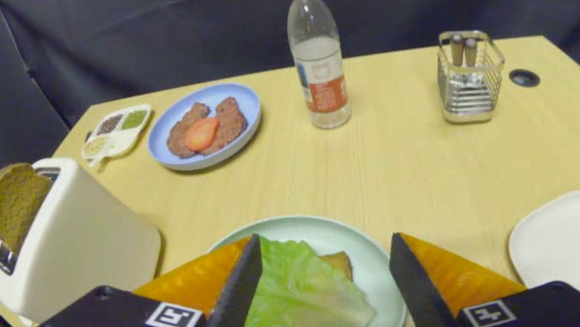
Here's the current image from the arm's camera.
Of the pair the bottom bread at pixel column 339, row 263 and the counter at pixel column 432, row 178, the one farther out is the counter.
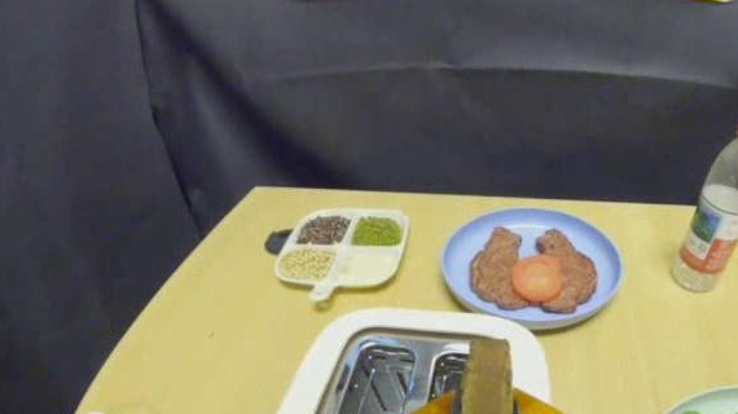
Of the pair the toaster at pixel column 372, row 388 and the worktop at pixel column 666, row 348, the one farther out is the worktop.
